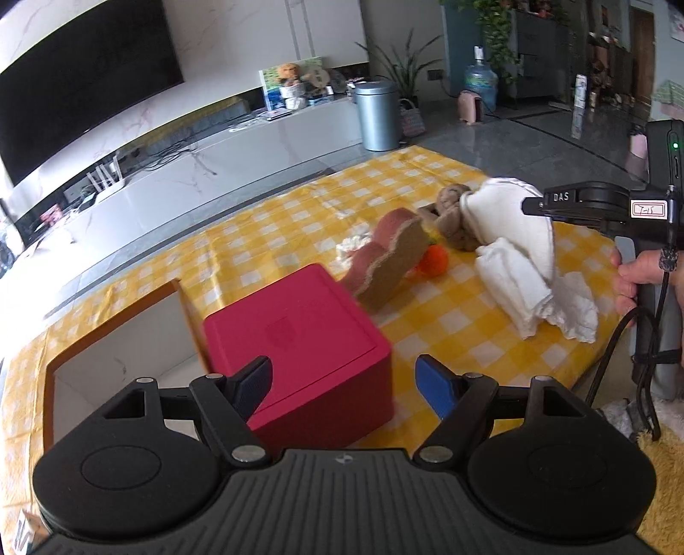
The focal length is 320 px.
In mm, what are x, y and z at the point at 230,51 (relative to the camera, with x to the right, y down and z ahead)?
(-623, -1297, 1330)

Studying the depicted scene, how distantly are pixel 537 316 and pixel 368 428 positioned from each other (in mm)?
209

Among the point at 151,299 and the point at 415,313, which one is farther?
the point at 415,313

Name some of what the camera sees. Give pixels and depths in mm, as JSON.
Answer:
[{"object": "long low media console", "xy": [179, 170], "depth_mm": 1415}]

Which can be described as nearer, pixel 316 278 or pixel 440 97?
pixel 316 278

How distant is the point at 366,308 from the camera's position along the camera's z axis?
0.36 m

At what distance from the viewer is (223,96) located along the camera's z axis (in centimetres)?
149.3

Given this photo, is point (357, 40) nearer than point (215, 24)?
No

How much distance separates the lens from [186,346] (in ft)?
1.15

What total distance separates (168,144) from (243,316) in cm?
177.4

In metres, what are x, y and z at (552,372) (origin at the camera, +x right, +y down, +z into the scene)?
(0.218, 0.090, 0.274)

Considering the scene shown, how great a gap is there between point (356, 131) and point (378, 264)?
1715 mm

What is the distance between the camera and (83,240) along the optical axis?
1297 mm

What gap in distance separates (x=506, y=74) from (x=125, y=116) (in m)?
2.79

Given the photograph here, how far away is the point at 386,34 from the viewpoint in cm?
165.8

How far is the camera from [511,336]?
31.6cm

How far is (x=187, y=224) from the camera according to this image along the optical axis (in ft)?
4.80

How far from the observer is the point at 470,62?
2.02 m
